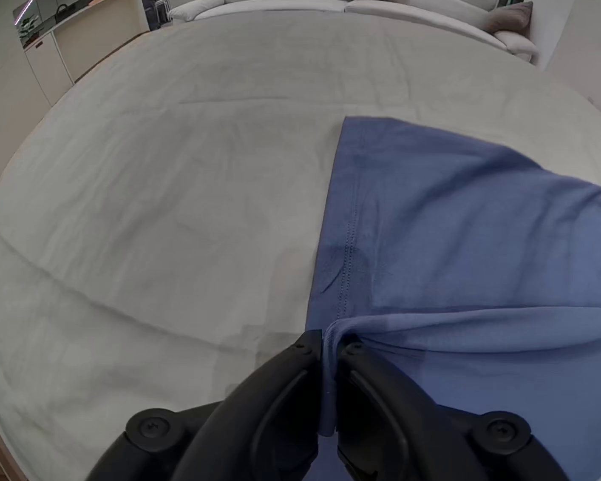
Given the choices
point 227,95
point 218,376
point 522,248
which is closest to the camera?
point 218,376

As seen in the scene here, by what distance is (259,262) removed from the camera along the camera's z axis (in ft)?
0.449

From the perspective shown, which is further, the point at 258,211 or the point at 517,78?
the point at 517,78

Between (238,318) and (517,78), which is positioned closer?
(238,318)

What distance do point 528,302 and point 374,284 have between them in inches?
5.21

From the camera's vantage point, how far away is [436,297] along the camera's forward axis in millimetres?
140

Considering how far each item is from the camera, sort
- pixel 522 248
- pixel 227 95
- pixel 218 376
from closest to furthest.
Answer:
pixel 218 376 < pixel 522 248 < pixel 227 95

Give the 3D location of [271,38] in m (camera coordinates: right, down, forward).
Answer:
(-0.060, -0.338, 0.314)

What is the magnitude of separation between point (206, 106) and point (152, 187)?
109mm

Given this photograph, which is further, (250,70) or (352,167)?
(250,70)

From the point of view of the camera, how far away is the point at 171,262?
0.456ft

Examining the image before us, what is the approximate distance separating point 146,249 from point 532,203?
327mm

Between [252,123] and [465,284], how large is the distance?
0.214m

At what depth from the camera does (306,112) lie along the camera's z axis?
0.196 m

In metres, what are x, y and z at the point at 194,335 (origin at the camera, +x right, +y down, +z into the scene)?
(-0.058, 0.052, 0.118)

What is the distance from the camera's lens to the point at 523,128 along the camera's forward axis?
18.8cm

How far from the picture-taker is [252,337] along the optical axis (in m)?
0.119

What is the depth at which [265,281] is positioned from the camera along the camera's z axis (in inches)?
5.20

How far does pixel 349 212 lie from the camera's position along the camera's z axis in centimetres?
16.9

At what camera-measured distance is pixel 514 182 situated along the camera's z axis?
0.164 metres

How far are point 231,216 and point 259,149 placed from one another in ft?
0.204

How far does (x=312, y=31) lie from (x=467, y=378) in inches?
20.74

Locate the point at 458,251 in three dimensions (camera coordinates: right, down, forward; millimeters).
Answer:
(115, 10, 151)
